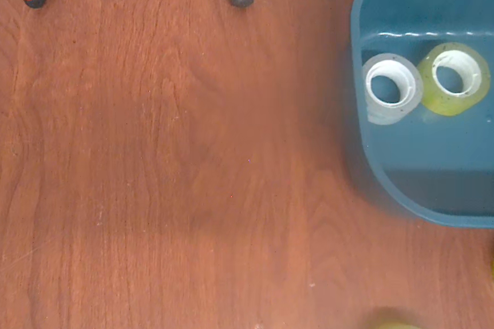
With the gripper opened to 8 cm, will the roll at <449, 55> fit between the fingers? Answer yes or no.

yes

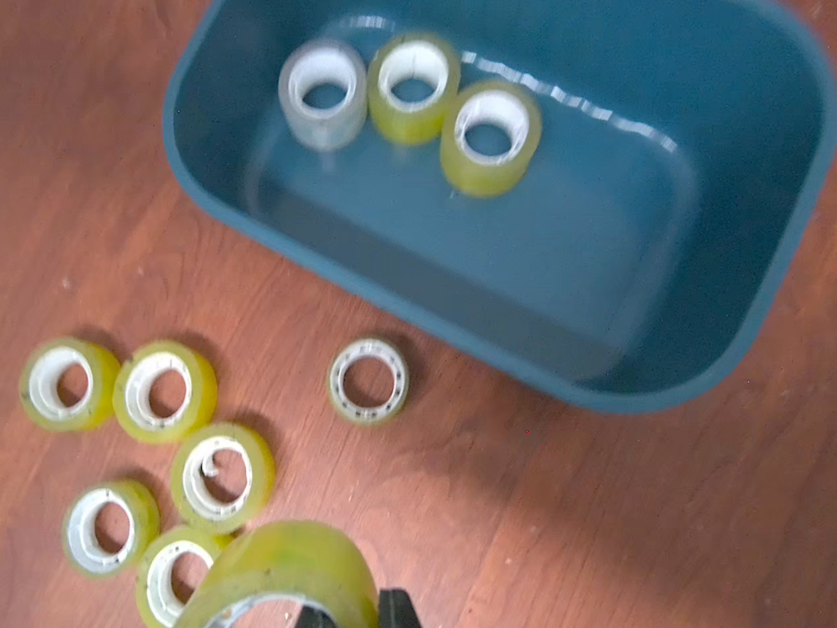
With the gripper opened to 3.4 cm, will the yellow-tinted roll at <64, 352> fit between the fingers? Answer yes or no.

no

